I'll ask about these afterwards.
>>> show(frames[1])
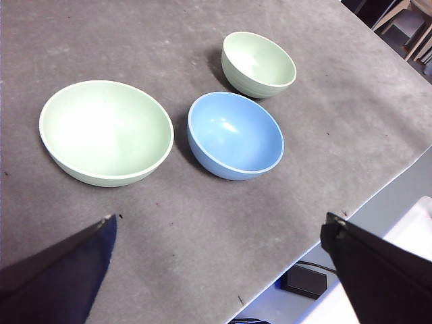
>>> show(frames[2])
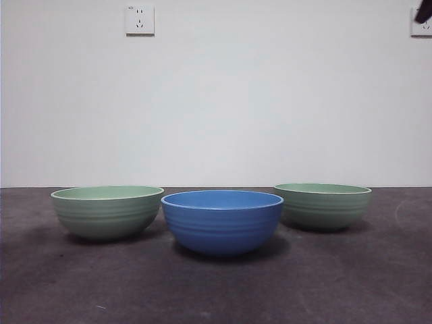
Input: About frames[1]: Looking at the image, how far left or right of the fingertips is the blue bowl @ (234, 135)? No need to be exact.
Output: Right 2 centimeters
